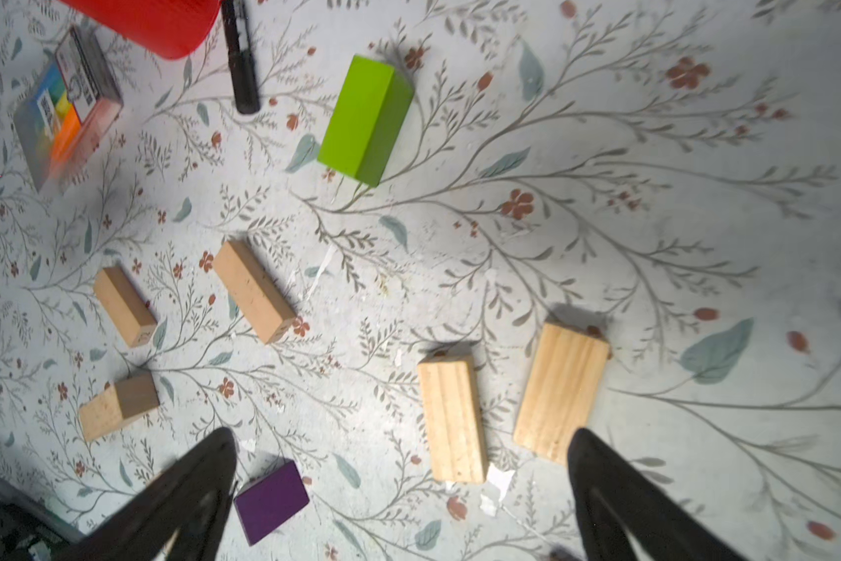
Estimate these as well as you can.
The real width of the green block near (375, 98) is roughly 1.5 inches.
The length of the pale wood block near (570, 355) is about 2.3 inches.
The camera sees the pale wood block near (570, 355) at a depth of 6.3 inches.
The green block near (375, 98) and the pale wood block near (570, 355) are 6.3 inches apart.
